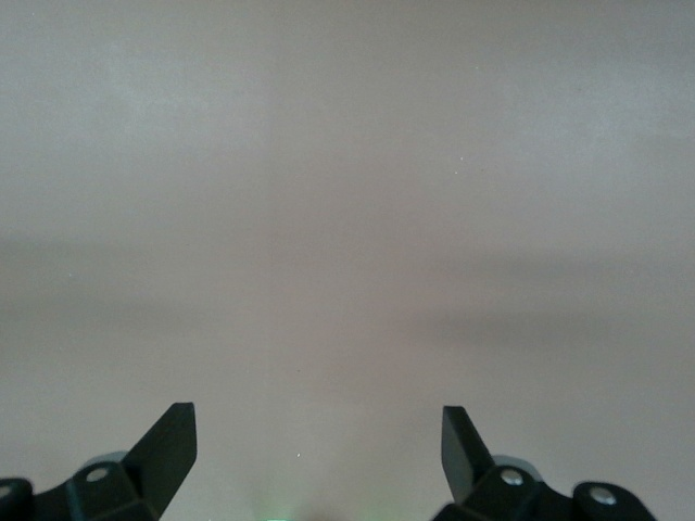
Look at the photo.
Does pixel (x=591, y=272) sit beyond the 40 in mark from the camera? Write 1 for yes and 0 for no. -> 0
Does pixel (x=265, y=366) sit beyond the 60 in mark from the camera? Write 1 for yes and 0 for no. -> 0
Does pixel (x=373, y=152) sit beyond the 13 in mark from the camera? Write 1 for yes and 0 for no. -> 1
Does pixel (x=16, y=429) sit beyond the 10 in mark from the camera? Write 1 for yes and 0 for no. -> 1
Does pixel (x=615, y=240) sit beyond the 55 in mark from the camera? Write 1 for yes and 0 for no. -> 0
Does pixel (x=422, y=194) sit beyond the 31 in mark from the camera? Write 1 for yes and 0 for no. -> 0
